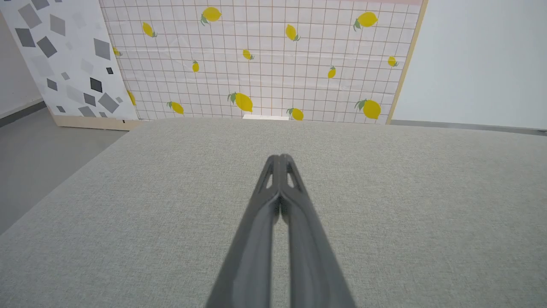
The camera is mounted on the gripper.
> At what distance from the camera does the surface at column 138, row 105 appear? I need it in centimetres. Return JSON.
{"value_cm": 104.0}
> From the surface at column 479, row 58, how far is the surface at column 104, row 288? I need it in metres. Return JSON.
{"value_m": 1.462}
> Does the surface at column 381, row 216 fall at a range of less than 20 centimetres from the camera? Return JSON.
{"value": false}
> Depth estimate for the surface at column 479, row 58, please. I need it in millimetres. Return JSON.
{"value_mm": 928}
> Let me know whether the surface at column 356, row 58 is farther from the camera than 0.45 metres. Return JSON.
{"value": true}
